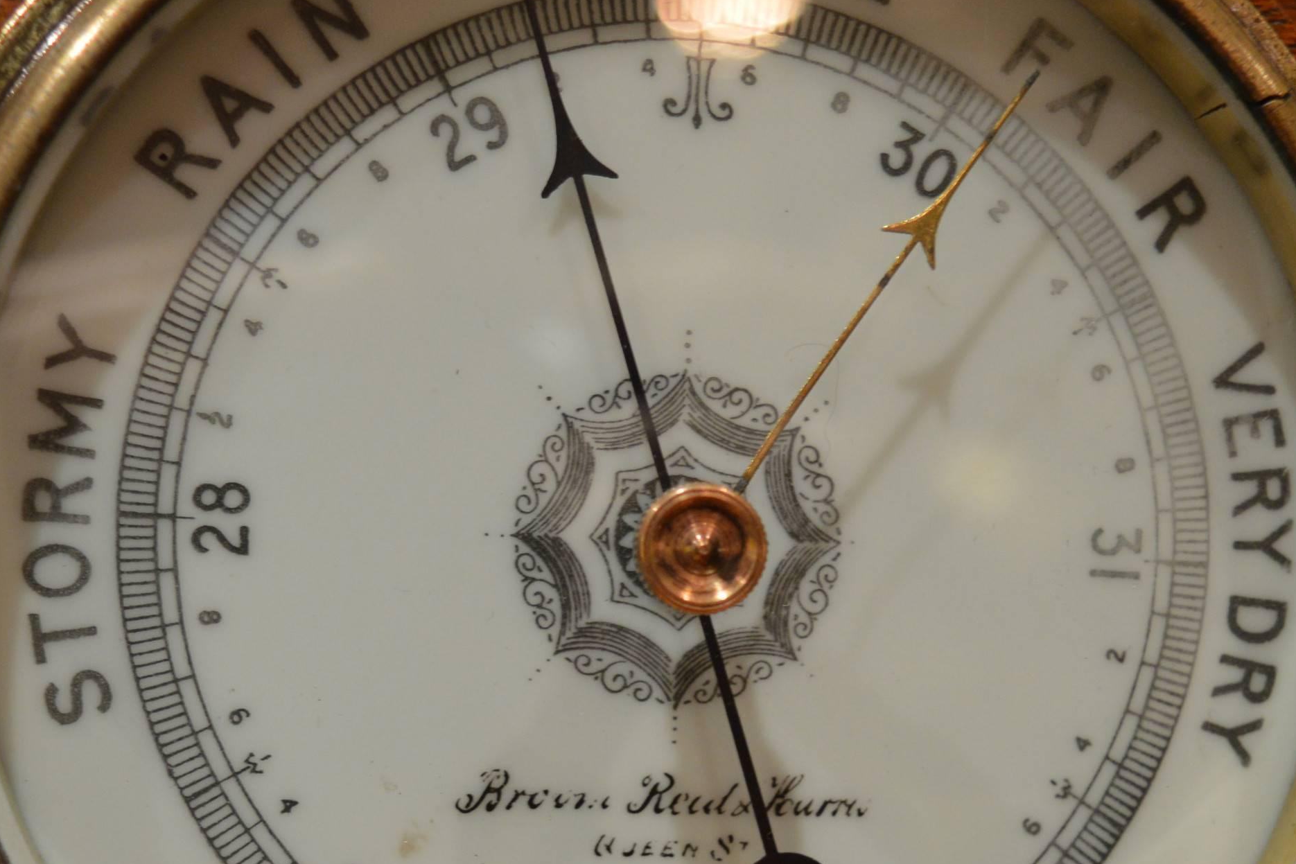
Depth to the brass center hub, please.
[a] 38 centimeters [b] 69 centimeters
[a]
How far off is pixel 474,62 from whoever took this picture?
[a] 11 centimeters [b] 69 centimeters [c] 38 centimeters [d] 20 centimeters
[c]
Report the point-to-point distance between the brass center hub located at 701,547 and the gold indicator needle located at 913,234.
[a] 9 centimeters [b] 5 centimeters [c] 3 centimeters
[b]
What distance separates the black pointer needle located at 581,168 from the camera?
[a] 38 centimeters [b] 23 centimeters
[a]
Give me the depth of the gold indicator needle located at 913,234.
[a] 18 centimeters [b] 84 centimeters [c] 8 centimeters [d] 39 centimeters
[d]
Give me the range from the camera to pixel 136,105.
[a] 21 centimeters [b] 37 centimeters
[b]
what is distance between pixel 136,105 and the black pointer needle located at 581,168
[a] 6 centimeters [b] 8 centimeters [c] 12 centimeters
[a]
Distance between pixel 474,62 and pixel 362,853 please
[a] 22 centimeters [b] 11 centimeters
[b]
